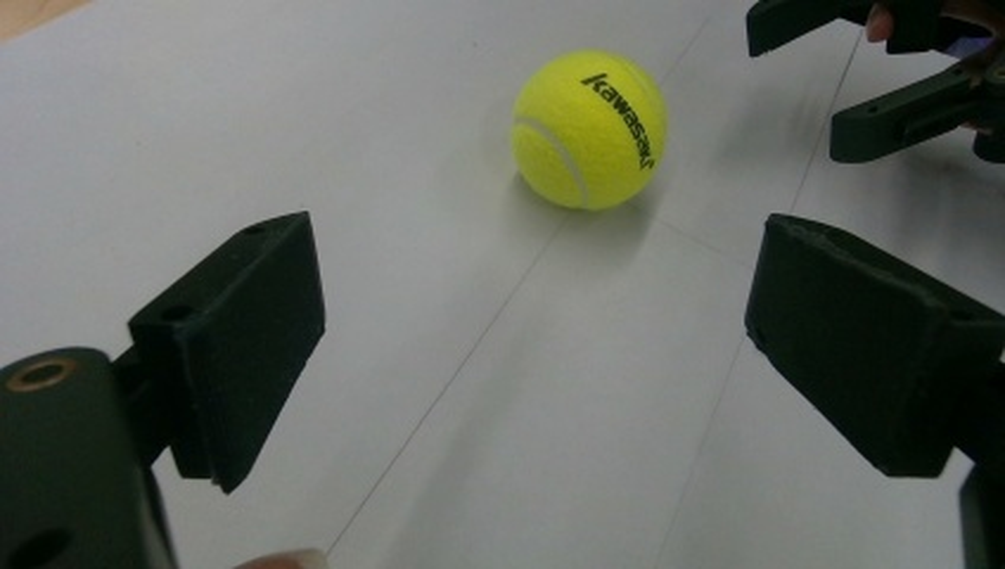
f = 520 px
Prompt: Is the tennis ball's width under 9 cm?
Response: Yes

Prompt: the depth at the tennis ball? Use cm. A rough figure will do.
Response: 20

